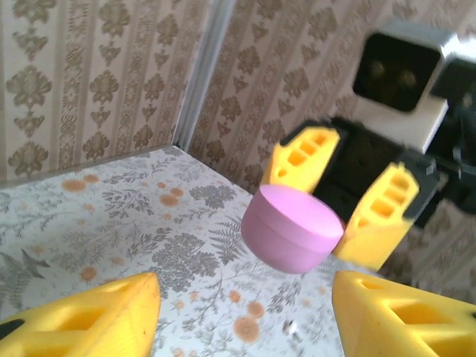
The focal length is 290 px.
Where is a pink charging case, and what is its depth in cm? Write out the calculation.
Location: (291, 230)
Edges: (249, 205), (329, 254)
Size in the image = √((329 - 249)² + (254 - 205)²) = 94 px
Physical size ≈ 3.9 cm
Depth = focal length × physical size / size in the image = 290 × 3.9 / 94 = 12.0 cm
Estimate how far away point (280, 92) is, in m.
0.726
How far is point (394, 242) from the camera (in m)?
0.137
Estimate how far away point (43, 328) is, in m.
0.062
